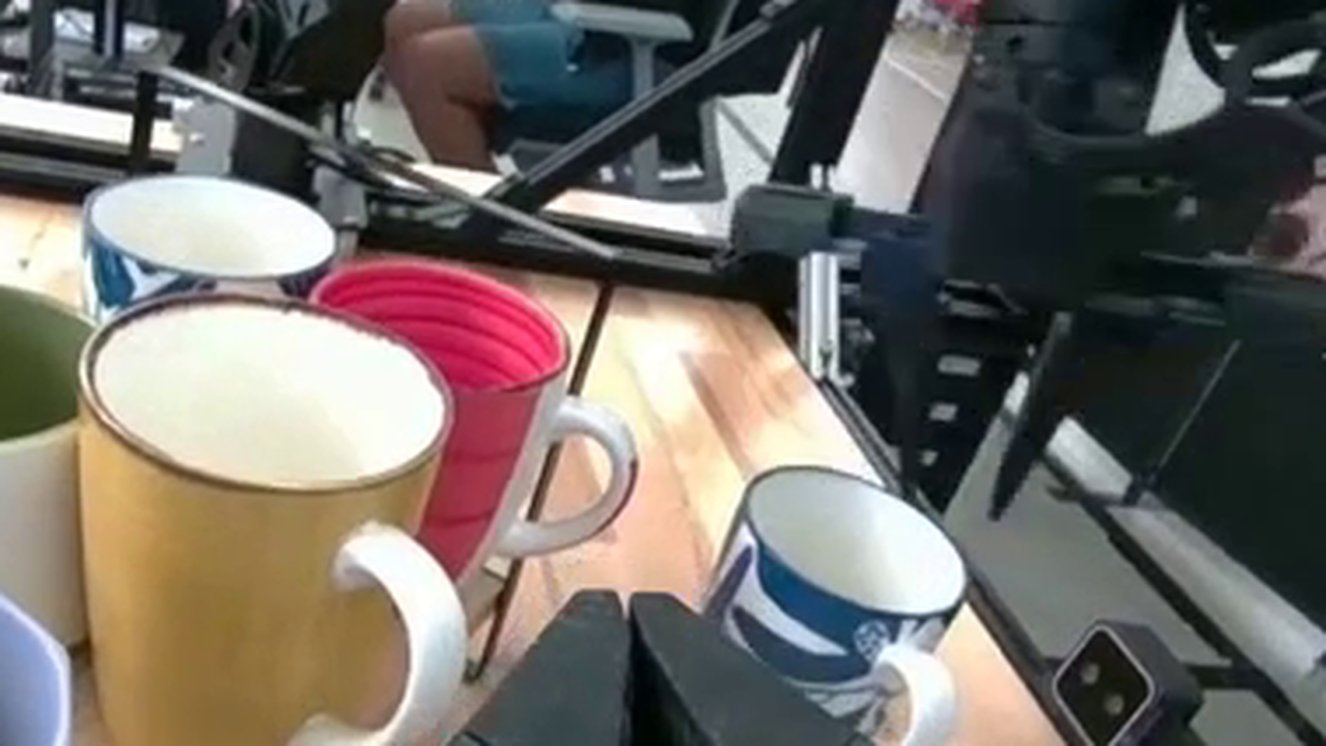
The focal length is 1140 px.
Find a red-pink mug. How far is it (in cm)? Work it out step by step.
Pixel: (481, 330)
Edges: (426, 262), (553, 551)
Size in the image = √((553 − 426)² + (551 − 262)²) = 316 px
Physical size ≈ 10.9 cm
Distance = focal length × physical size ÷ size in the image = 1140 × 10.9 ÷ 316 = 39.3 cm
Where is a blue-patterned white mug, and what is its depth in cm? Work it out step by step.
Pixel: (187, 232)
Edges: (85, 253), (325, 224)
Size in the image = √((325 − 85)² + (253 − 224)²) = 242 px
Physical size ≈ 8.1 cm
Distance = focal length × physical size ÷ size in the image = 1140 × 8.1 ÷ 242 = 38.2 cm
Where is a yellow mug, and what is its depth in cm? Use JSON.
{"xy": [281, 632], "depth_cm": 28.3}
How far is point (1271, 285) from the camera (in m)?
0.326
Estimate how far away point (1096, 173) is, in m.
0.320
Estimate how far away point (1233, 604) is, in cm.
225.7
